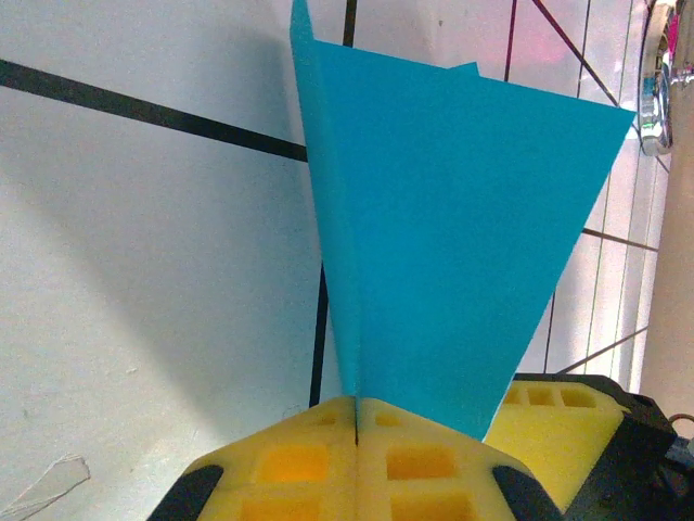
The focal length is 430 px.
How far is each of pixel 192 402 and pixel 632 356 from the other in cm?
55.4

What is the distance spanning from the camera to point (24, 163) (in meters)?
0.069

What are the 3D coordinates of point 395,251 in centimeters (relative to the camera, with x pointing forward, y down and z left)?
(11.1, -0.3, -1.3)

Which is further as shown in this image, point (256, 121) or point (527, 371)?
point (527, 371)

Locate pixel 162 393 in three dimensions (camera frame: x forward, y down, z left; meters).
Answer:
(0.090, 0.028, 0.039)

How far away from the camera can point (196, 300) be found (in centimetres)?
9.4

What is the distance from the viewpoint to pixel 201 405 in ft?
0.320

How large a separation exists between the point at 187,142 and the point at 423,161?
2.14 inches

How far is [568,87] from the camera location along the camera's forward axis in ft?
0.812

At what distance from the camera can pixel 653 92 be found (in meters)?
0.372

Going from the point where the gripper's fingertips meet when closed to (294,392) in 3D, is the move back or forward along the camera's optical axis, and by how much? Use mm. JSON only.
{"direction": "forward", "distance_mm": 24}

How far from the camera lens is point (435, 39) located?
14.7cm

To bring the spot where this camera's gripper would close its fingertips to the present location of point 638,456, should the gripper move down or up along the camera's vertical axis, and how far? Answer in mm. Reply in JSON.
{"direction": "down", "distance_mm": 27}

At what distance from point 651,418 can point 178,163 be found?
15.7cm

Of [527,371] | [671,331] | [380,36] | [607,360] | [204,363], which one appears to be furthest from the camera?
[671,331]

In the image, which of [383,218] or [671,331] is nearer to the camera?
[383,218]

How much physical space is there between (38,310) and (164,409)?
0.107 ft

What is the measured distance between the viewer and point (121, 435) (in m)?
0.085

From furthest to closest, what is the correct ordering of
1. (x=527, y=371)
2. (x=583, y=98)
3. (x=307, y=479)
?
1. (x=583, y=98)
2. (x=527, y=371)
3. (x=307, y=479)

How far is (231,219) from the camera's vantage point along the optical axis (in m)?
0.098

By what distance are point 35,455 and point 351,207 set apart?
8.1 cm

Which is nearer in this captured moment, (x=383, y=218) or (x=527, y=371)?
(x=383, y=218)

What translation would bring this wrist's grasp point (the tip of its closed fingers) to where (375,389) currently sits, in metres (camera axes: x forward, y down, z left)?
(0.026, 0.001, -0.007)

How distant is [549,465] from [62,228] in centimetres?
15.4

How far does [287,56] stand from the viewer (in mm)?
104

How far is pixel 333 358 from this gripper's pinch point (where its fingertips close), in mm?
35

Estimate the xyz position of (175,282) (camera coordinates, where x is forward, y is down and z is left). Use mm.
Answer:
(90, 4, 36)
